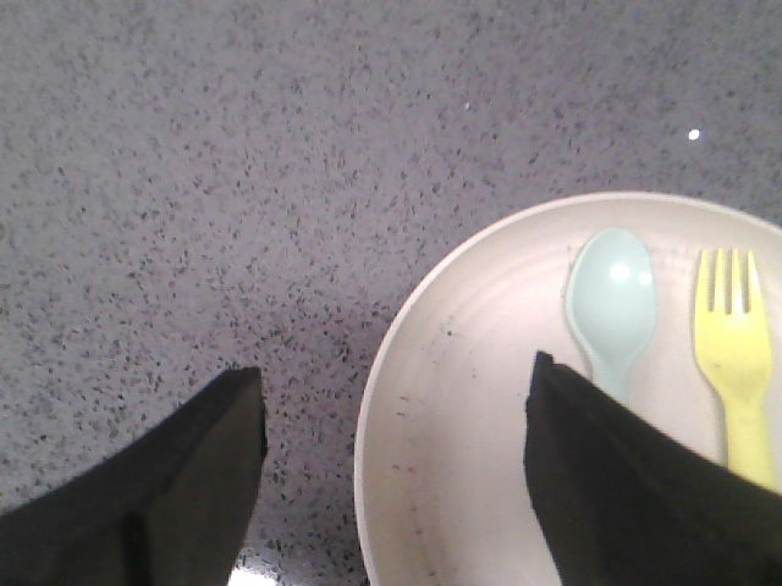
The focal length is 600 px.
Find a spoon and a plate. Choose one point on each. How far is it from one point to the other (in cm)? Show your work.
Spoon: at (609, 298), depth ≈ 23.2 cm
Plate: at (446, 518), depth ≈ 21.0 cm
Gap across the image ≈ 9.9 cm
Depth gap = 23.2 - 21.0 = 2.2 cm
Distance = √(gap across the image² + depth gap²) = √(9.9² + 2.2²) = 10.1 cm
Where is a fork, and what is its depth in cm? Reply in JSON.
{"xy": [734, 357], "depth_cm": 22.6}
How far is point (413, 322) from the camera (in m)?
0.22
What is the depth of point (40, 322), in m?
0.25
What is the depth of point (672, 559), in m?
0.07
